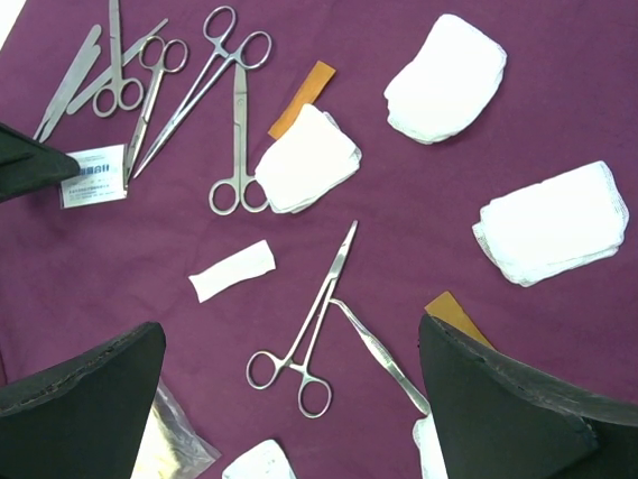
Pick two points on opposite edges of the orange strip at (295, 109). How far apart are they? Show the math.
Actual span: about 6.6 cm
Edges: (275, 138), (328, 64)
Apparent span = sqrt((328 - 275)^2 + (138 - 64)^2) = 91 px
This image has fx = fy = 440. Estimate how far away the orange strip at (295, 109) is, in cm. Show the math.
Distance = focal length * actual span / apparent span = 440 * 6.6 / 91 = 31.9 cm
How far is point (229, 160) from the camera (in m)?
0.345
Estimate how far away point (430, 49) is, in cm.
28.8
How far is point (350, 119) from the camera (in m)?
0.317
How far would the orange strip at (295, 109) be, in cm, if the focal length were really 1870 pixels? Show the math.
Distance = focal length * actual span / apparent span = 1870 * 6.6 / 91 = 135.6 cm
